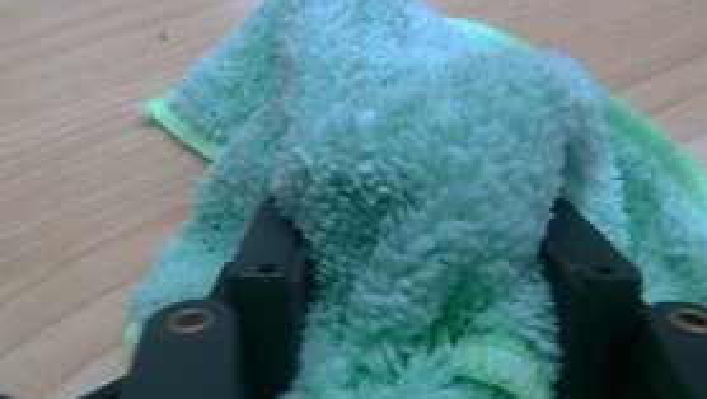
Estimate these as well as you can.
Which is nearest the camera out of the spot at (370, 39) and the cloth located at (423, 191)?
(a) the cloth located at (423, 191)
(b) the spot at (370, 39)
(a)

The spot at (644, 100) — depth?
(a) 14.6cm
(b) 121.6cm
(c) 60.0cm
(d) 29.6cm
(a)

I want to know how far the spot at (306, 331) is from the camera.
(a) 8.5cm
(b) 18.1cm
(c) 38.6cm
(d) 82.4cm
(a)

Find out if the spot at (82, 369) is farther than 6cm from the camera
(a) No
(b) Yes
(b)

